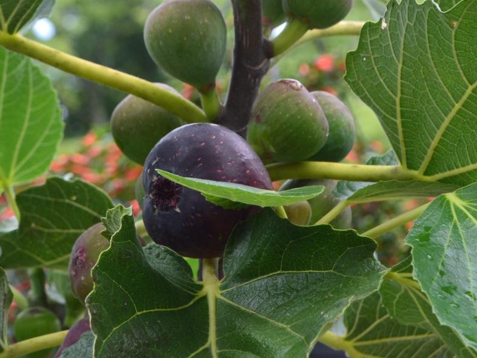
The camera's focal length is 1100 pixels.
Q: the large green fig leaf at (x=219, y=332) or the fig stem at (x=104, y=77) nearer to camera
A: The large green fig leaf.
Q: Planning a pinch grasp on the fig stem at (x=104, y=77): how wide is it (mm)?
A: Around 7mm.
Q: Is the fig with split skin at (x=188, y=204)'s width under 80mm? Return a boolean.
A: True
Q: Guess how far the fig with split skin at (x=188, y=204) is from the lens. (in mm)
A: Around 367mm.
